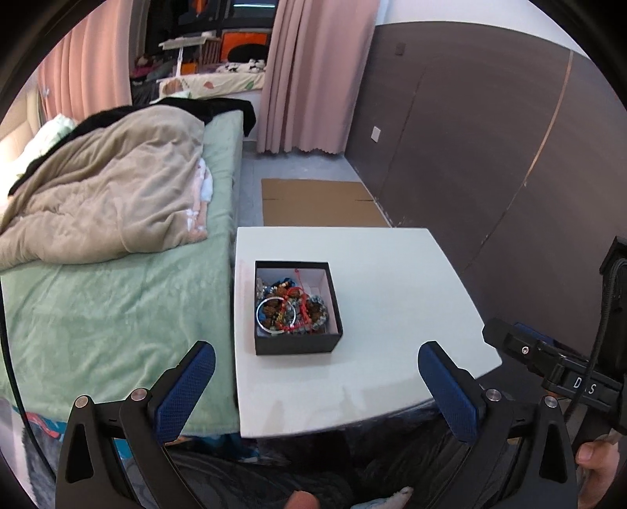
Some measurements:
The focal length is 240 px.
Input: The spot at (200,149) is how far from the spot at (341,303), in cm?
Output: 63.6 cm
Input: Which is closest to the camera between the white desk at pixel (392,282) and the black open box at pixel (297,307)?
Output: The black open box
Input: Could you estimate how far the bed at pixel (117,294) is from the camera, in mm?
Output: 303 mm
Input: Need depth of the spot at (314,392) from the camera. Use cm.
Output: 27.6 cm
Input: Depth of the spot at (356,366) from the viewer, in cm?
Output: 30.9 cm
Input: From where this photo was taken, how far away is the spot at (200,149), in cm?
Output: 61.9 cm
